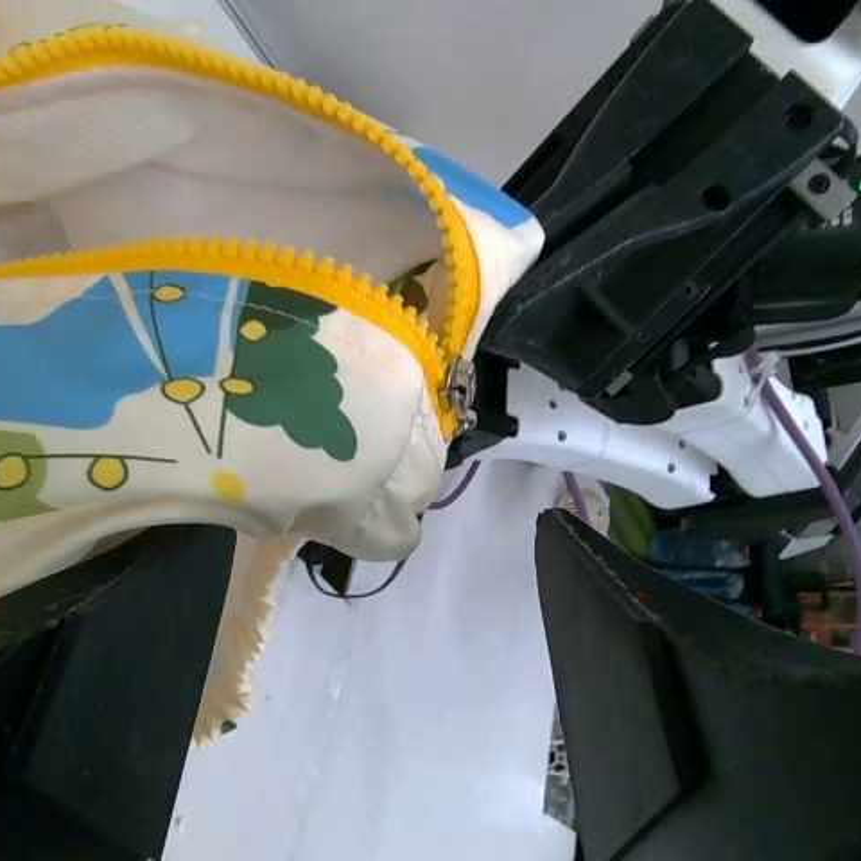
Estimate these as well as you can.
Query: If the image were rotated 180 degrees in its own plane, which side of the small metal zipper slider at pixel x=463, y=375 would the yellow zipper teeth at pixel x=79, y=49 be on, right or left?
[1] right [2] left
Result: 1
Query: Starting your eye at the yellow zipper teeth at pixel x=79, y=49 in the image and moving it to the small metal zipper slider at pixel x=463, y=375, does your gaze move right or left?
[1] right [2] left
Result: 1
Query: If y grows downward from the top of the photo, does the yellow zipper teeth at pixel x=79, y=49 have a smaller y than the small metal zipper slider at pixel x=463, y=375?
[1] no [2] yes
Result: 2
